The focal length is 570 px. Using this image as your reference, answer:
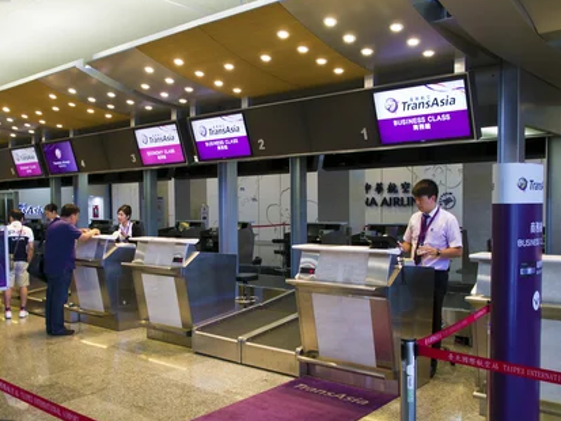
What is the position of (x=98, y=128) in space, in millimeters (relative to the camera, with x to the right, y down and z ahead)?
(-3503, -1578, 10856)

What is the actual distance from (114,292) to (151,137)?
8.58ft

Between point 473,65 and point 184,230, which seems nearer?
point 473,65

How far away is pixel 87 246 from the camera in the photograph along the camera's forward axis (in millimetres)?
7656

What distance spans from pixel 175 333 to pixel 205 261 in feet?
3.02

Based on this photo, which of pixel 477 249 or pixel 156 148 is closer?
pixel 156 148

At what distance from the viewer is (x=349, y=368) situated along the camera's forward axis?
16.6 feet

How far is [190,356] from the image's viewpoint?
614 centimetres

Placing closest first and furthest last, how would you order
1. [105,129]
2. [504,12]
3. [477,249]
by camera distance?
[504,12]
[105,129]
[477,249]

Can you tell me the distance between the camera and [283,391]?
4963 mm

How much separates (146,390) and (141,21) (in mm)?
5336

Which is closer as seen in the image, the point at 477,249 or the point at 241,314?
the point at 241,314

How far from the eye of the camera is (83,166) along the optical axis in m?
10.3

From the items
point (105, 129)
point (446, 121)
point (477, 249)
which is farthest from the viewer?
point (477, 249)

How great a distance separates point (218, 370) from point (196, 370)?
217 mm

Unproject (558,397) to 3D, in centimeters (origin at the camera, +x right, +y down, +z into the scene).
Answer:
(192, 129, 399)

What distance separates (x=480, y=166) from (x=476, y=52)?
745 cm

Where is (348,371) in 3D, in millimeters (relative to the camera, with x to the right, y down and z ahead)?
(607, 1447, 5110)

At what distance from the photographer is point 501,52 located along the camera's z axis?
5412 mm

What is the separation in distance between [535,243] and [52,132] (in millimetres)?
10693

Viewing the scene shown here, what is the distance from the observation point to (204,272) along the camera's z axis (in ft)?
22.0

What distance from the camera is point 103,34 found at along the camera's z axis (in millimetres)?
8640

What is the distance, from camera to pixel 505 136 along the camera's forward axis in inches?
230
